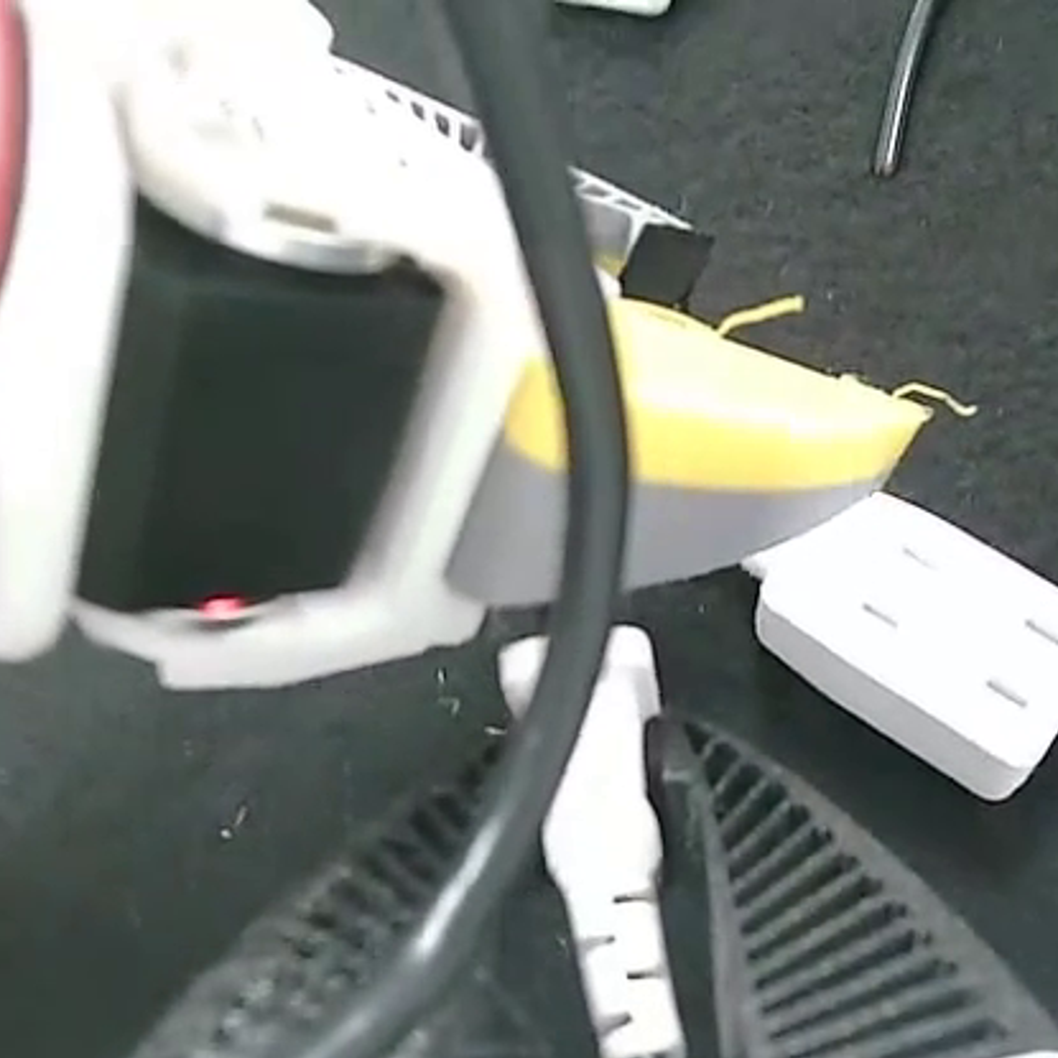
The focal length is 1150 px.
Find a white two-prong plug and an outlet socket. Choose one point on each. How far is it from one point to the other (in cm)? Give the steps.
White two-prong plug: at (610, 880), depth ≈ 11.5 cm
Outlet socket: at (936, 641), depth ≈ 16.9 cm
Offset in the image plane ≈ 4.9 cm
Depth offset = 16.9 - 11.5 = 5.4 cm
Straight-line distance = √(offset in the image plane² + depth offset²) = √(4.9² + 5.4²) = 7.3 cm
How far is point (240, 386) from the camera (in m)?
0.086
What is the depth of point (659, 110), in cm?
25.2
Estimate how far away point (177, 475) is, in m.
0.088
